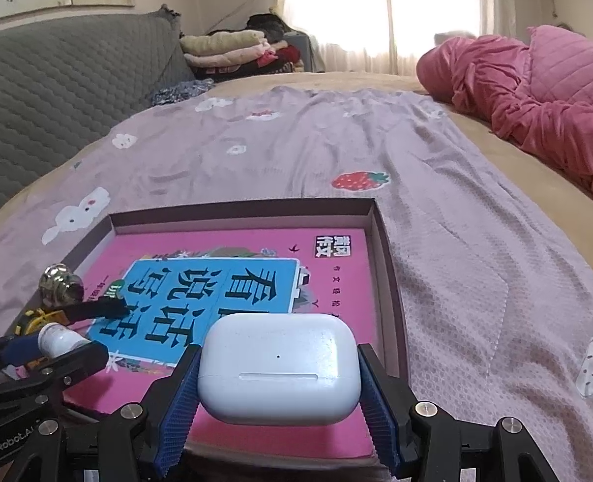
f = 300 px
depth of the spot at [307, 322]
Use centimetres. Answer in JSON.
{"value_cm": 10.7}
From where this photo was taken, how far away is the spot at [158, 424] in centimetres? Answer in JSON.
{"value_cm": 6.2}
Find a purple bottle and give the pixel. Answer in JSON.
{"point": null}
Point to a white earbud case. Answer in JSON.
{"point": [280, 370]}
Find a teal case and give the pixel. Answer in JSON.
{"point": null}
